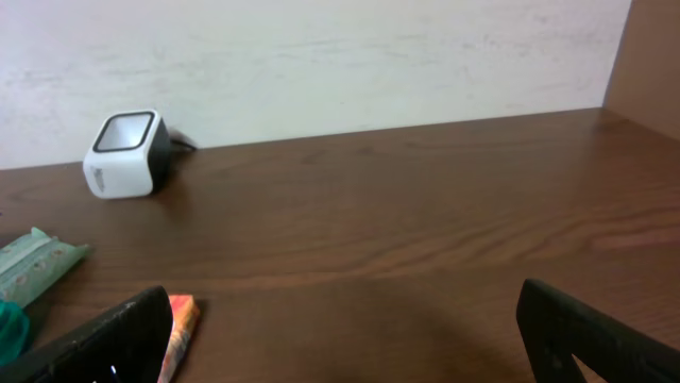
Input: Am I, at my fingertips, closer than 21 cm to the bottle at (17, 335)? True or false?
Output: false
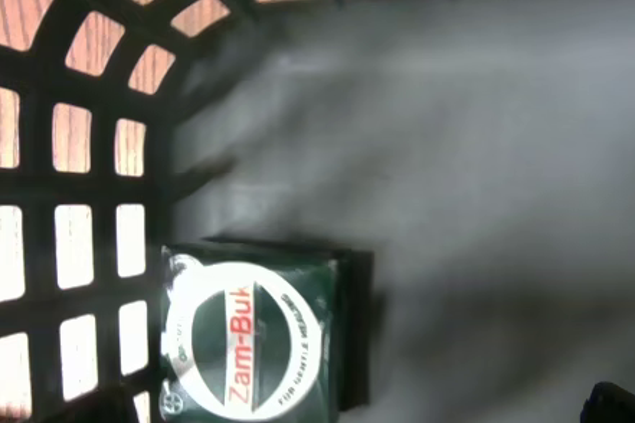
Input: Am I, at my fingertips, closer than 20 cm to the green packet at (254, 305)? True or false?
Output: true
